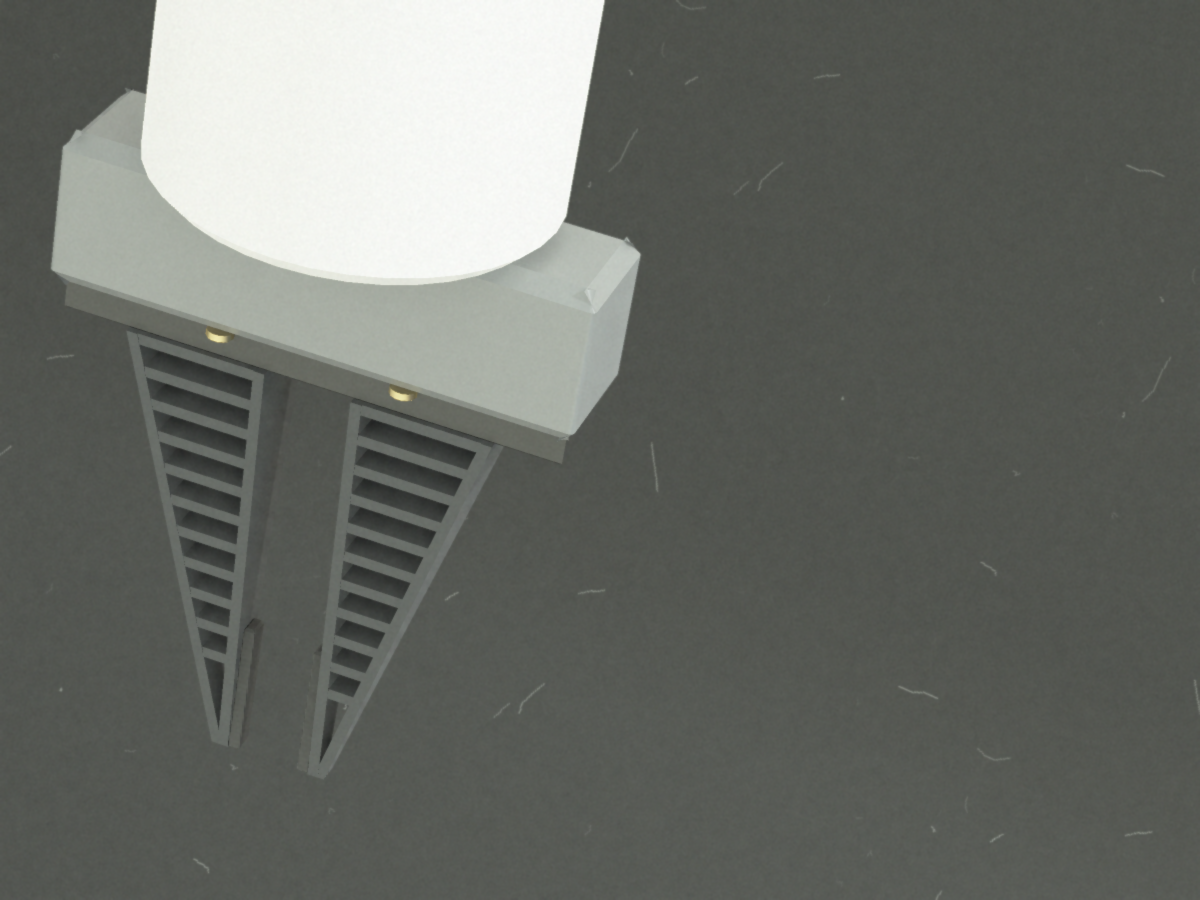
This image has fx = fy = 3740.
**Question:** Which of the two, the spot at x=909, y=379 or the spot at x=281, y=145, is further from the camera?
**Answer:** Farther: the spot at x=909, y=379

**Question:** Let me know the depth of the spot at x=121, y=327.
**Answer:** I'd estimate 1.72 meters.

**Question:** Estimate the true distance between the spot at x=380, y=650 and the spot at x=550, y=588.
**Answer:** I'd say 1.02 meters.

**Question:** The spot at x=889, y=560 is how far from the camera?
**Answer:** The camera is 1.69 meters from the spot at x=889, y=560.

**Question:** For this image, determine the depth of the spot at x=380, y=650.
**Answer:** I'd say 0.67 meters.

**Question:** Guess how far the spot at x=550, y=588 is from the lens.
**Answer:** Around 1.69 meters.

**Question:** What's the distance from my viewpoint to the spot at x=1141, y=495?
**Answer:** About 1.70 meters from the camera.

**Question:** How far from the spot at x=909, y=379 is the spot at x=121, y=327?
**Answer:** ~0.36 meters

